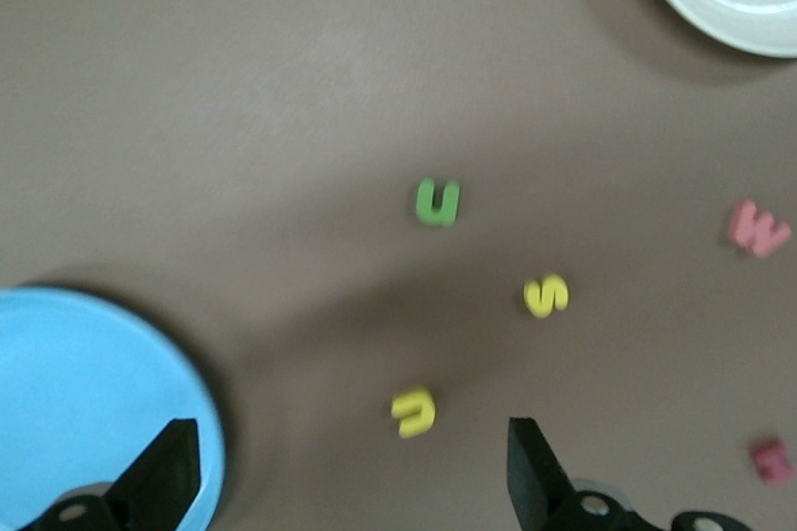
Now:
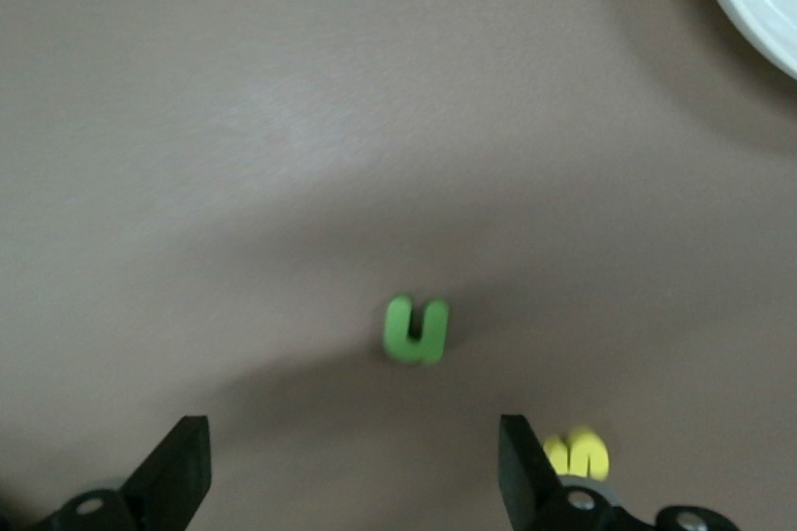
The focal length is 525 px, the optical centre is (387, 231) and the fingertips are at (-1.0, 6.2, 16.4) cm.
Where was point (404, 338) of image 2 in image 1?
[429, 208]
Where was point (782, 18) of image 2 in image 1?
out of view
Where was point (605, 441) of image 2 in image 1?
[567, 283]
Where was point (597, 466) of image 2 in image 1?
[560, 299]
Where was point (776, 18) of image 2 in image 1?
out of view
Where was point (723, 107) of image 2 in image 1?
[653, 50]
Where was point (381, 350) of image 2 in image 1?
[414, 217]
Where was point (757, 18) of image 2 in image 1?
out of view
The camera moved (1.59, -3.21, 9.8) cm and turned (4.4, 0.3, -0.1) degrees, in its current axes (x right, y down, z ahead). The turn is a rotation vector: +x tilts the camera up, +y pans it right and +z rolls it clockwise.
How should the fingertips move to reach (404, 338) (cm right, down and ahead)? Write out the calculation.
In image 1: (429, 208)
Lens distortion: small
With the camera's turn undone = (429, 208) rotated by (-4.4, -0.3, 0.1) degrees = (426, 248)
Shift in y = 248 - 338 = -90 px
Pixels from centre = 248 - 231 = 17 px
Depth = (focal length * move down - pixels from centre * move ahead) / shift = (525 * (-3.21) - 17 * 9.8) / (-90) = (-1685.25 - 166.6) / (-90) = -1851.85 / (-90) = 20.6 cm
Right of the camera = (x - centre x) * depth / focal length = (404 - 387) * 20.6 / 525 = 0.7 cm
Down from the camera = (y - centre y) * depth / focal length = (338 - 231) * 20.6 / 525 = 4.2 cm
Offset = (right, down, depth) - fingertips = (0.7, 4.2, 20.6) - (-1.0, 6.2, 16.4) = (1.7, -2.0, 4.2) cm
Between the fingers? no
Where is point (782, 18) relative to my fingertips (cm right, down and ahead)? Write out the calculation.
In image 1: out of view, so can't triangulate
Depth by eye ≈ 19.4 cm
Right of the camera ≈ 14.8 cm
Down from the camera ≈ -8.0 cm
Offset = (right, down, depth) - fingertips = (14.8, -8.0, 19.4) - (-1.0, 6.2, 16.4) = (15.8, -14.2, 3.0) cm
Between the fingers? no
